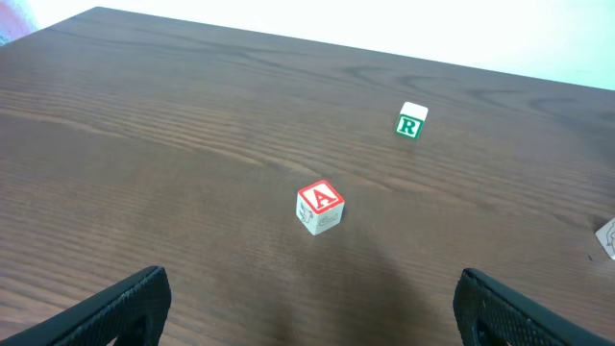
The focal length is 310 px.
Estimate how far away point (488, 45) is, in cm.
55.0
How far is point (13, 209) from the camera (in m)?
0.27
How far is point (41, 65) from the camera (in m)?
0.44
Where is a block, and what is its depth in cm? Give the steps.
Position in the image: (319, 198)
Endpoints: (308, 186), (331, 226)
Span in pixels = √((331 − 308)² + (226 − 186)²) = 46 px
Physical span ≈ 4.0 cm
Depth = focal length × physical span ÷ span in pixels = 310 × 4.0 ÷ 46 = 27.0 cm
